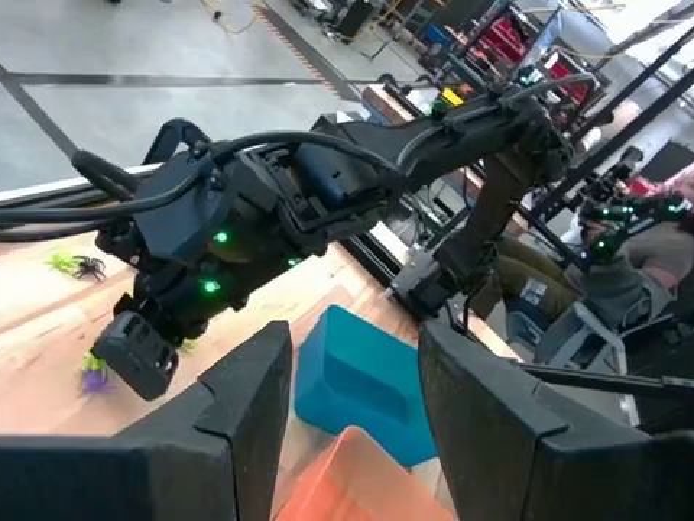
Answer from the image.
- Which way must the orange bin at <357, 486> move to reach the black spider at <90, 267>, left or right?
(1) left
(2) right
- 1
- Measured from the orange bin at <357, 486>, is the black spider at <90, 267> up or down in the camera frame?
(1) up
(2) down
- 1
